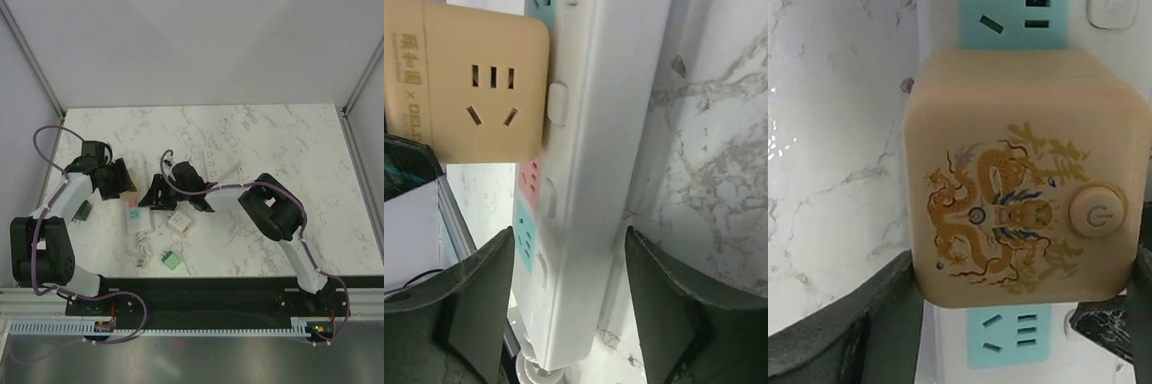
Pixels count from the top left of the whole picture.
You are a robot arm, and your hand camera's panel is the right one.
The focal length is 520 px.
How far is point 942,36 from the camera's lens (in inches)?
6.12

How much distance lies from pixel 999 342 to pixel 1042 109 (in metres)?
0.123

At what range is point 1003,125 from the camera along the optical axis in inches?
4.44

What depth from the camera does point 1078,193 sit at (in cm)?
11.8

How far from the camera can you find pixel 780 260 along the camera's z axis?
0.213m

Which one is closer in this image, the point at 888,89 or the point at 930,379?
the point at 888,89

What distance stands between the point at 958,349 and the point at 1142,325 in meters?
0.105

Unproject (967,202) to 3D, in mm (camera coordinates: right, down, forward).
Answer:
(2, 2, 119)

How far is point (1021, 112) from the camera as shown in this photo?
0.367ft

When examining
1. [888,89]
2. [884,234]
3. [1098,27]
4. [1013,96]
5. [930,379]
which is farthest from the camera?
[930,379]

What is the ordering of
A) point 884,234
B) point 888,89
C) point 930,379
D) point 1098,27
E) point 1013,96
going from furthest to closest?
point 930,379 > point 884,234 > point 888,89 > point 1098,27 > point 1013,96

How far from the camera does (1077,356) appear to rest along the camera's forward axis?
21.5 cm

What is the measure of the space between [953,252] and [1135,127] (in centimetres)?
5.1

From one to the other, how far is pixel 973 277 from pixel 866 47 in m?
0.100

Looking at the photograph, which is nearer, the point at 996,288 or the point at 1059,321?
the point at 996,288

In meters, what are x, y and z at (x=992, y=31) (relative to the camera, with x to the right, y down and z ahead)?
(0.010, -0.048, 0.155)

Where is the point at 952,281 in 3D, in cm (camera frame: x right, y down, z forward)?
(-0.2, 2.1, 12.7)

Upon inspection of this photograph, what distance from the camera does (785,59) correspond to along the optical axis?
0.602ft

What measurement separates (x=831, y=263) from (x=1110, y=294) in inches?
4.94

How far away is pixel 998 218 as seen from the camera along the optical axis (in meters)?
0.121

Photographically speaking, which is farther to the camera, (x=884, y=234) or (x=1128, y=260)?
(x=884, y=234)

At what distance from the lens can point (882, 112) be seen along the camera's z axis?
0.197m

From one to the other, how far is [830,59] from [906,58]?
0.026 meters
